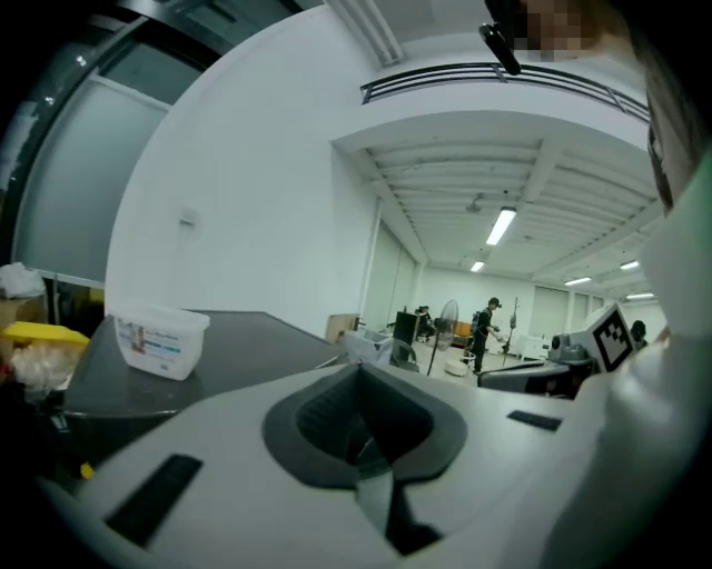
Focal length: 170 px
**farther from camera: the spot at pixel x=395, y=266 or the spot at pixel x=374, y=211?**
the spot at pixel x=395, y=266

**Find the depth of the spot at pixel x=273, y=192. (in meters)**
1.00 m

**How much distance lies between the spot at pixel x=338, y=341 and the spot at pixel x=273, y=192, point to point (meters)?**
1.57 m

